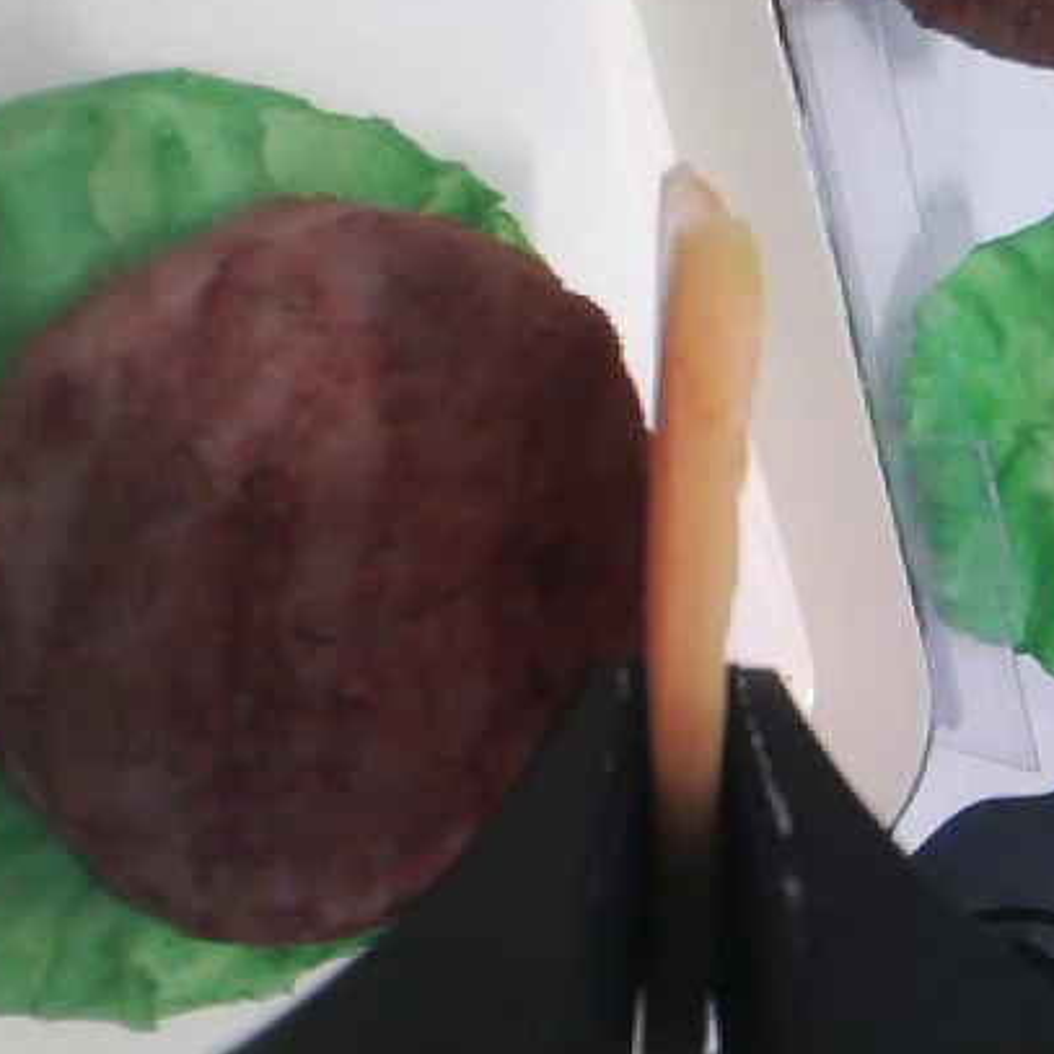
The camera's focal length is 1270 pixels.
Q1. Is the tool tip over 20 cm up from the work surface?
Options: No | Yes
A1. No

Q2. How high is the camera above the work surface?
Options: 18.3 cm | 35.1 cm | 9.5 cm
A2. 18.3 cm

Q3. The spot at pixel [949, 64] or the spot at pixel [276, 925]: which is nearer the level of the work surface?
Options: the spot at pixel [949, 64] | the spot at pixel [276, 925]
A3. the spot at pixel [949, 64]

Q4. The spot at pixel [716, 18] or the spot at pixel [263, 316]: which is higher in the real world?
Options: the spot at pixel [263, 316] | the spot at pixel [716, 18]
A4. the spot at pixel [263, 316]

